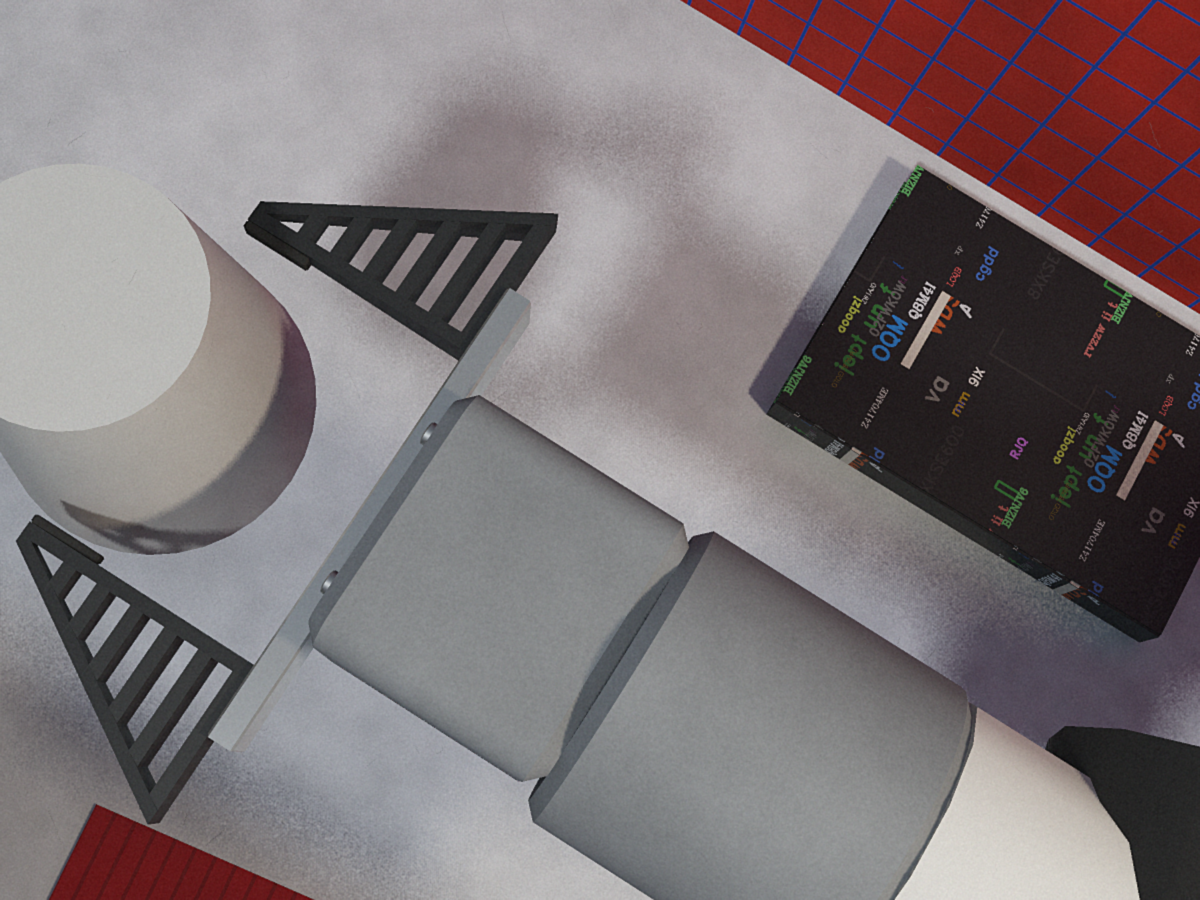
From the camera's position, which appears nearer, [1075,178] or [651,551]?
[651,551]

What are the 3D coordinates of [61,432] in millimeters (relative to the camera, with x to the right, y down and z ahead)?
(-95, -3, 289)

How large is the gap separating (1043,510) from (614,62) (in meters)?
0.26

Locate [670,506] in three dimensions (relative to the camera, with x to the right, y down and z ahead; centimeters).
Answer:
(2.8, 2.3, 65.4)

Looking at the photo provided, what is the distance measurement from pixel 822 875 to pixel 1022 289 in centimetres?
42.7

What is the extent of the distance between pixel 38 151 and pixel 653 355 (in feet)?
0.86

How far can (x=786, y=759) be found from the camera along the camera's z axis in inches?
11.57

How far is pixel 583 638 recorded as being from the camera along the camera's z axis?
30.3 centimetres

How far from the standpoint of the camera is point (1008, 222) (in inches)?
26.75

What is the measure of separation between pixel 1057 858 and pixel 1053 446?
0.38 m

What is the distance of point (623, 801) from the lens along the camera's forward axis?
298mm

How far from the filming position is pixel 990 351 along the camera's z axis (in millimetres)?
665

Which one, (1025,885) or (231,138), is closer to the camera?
(1025,885)

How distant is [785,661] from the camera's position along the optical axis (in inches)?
11.85

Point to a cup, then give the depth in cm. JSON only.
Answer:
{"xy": [141, 366], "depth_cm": 29.2}

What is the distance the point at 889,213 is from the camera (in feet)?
2.21

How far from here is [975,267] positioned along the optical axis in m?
0.67
